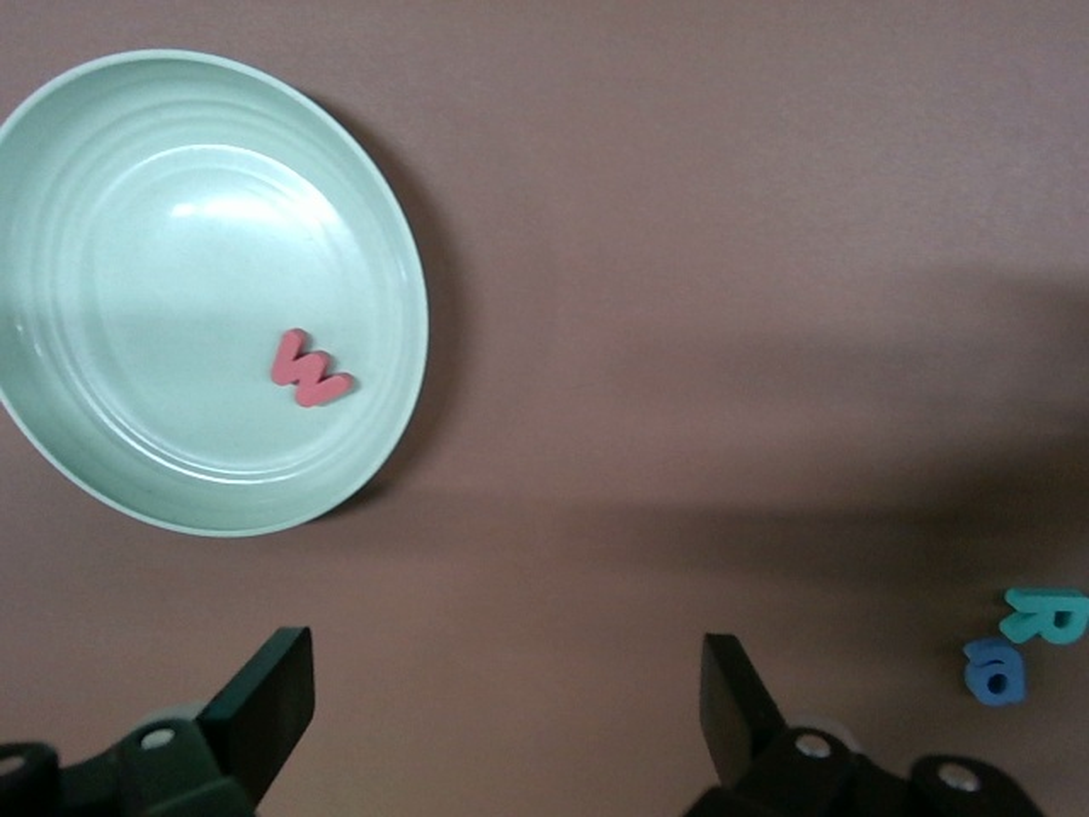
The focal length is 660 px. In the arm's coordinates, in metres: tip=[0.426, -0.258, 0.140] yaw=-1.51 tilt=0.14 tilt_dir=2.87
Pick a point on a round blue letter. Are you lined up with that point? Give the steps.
Round blue letter: pixel (996, 671)
Spot straight below the gripper: (542, 478)
Error right in the picture: about 0.217 m
Error up in the picture: about -0.098 m
Picture right, in the arm's axes = (cos(yaw), sin(yaw)) = (cos(-1.51), sin(-1.51)) = (0.061, -0.998)
Picture up, in the arm's axes = (-sin(yaw), cos(yaw)) = (0.998, 0.061)
Move = error right * picture right + error up * picture up = 0.217 * (0.061, -0.998) + (-0.098) * (0.998, 0.061) = (-0.085, -0.223) m
Target = tip + move = (0.426, -0.258) + (-0.085, -0.223) = (0.341, -0.481) m
Distance to move = sqrt((-0.085)^2 + (-0.223)^2) = 0.239 m
Lined up (within 0.02 m)? 0.239 >= 0.02, so no
